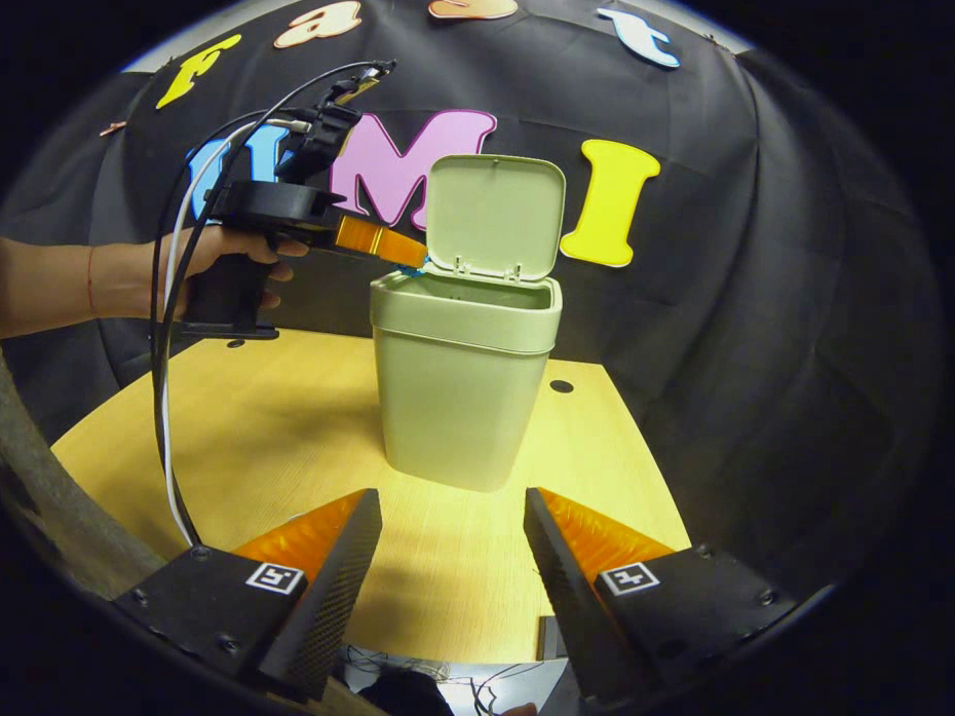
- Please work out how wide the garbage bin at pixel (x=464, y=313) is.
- 17.9cm
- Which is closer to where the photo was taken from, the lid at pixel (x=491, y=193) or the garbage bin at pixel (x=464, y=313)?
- The garbage bin
